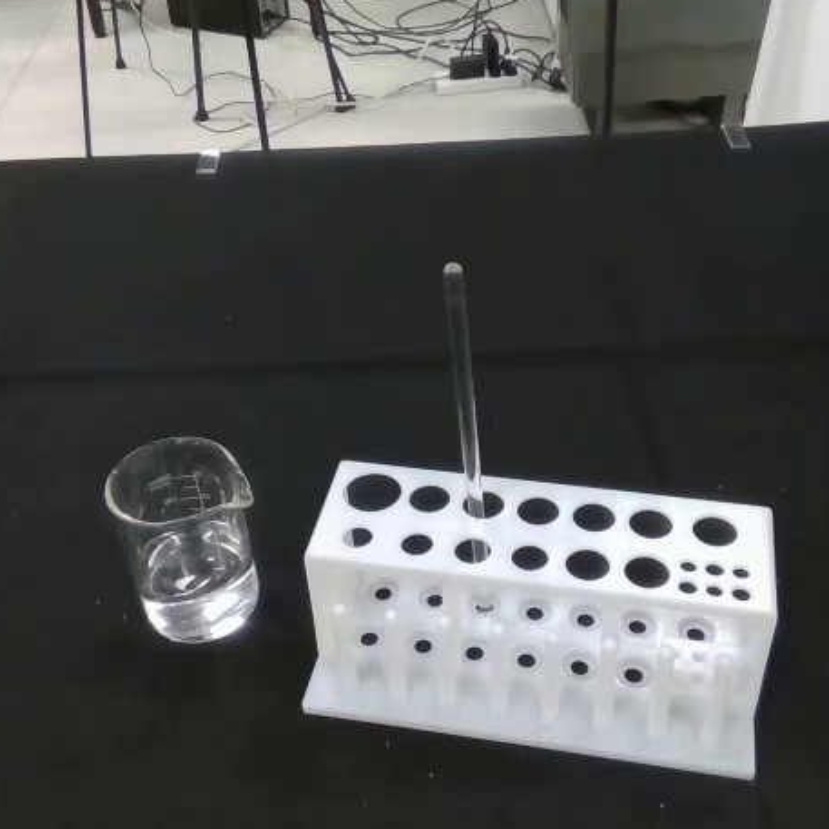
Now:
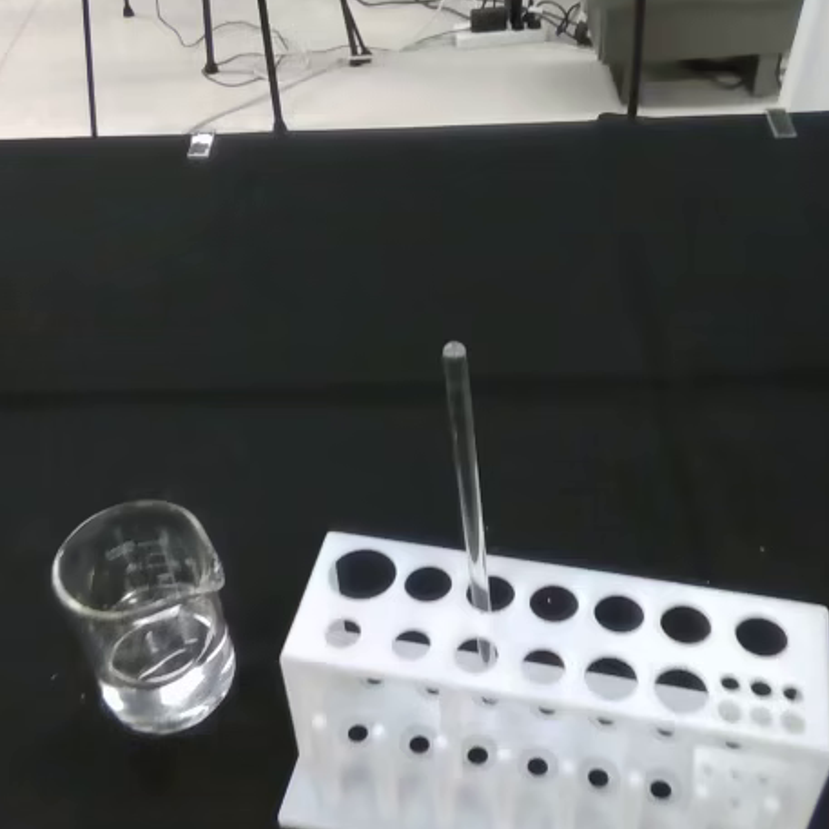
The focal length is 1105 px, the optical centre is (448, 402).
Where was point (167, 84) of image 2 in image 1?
[160, 131]
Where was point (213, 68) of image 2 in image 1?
[203, 115]
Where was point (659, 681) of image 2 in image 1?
[628, 566]
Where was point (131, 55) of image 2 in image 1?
[124, 104]
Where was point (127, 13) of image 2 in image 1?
[120, 65]
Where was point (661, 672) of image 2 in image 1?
[629, 559]
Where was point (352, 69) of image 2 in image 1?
[338, 115]
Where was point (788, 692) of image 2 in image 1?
[737, 571]
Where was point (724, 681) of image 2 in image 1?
[683, 564]
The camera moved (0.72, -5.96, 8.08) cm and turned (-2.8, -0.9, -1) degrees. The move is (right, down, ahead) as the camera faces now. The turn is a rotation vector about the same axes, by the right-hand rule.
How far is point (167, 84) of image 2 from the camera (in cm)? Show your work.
Same point in image 1: (160, 131)
Lens distortion: small
With the camera's turn undone = (160, 131) rotated by (2.8, 0.9, 1) degrees = (180, 69)
Shift in y = 69 - 84 = -15 px
Pixels from centre = 69 - 402 = -333 px
Depth = (focal length · move down - pixels from centre · move ahead) / shift = (1105 · (-5.96) - (-333) · 8.08) / (-15) = (-6585.8 - (-2690.64)) / (-15) = -3895.16 / (-15) = 259.7 cm
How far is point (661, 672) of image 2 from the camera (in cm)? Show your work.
Same point in image 1: (629, 559)
Lens distortion: small
With the camera's turn undone = (629, 559) rotated by (2.8, 0.9, 1) degrees = (643, 508)
Shift in y = 508 - 672 = -164 px
Pixels from centre = 508 - 402 = 106 px
Depth = (focal length · move down - pixels from centre · move ahead) / shift = (1105 · (-5.96) - 106 · 8.08) / (-164) = (-6585.8 - 856.48) / (-164) = -7442.28 / (-164) = 45.4 cm
